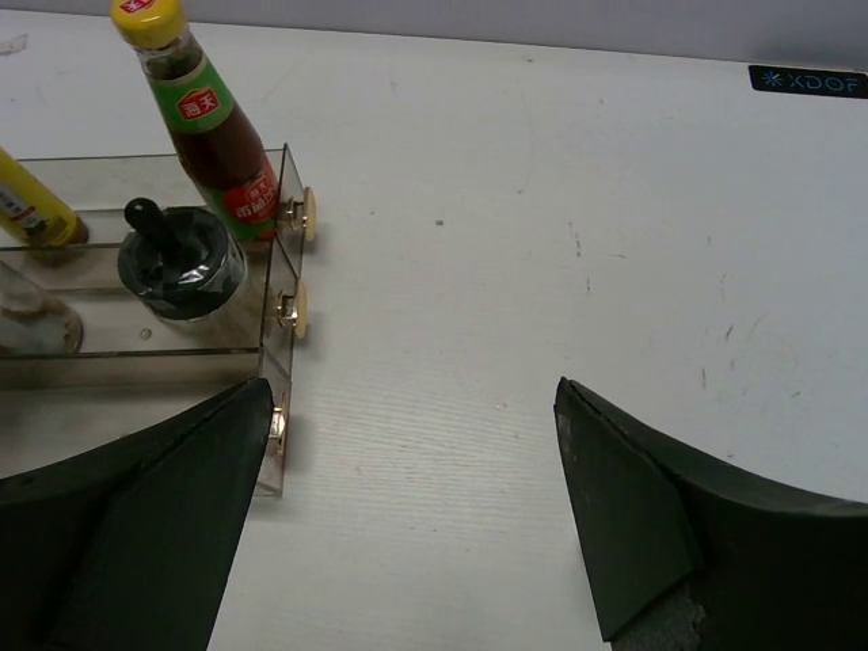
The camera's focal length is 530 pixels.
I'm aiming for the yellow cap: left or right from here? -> left
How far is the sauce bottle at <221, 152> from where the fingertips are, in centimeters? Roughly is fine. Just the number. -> 24
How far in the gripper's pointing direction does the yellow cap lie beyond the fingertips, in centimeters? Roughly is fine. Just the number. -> 19
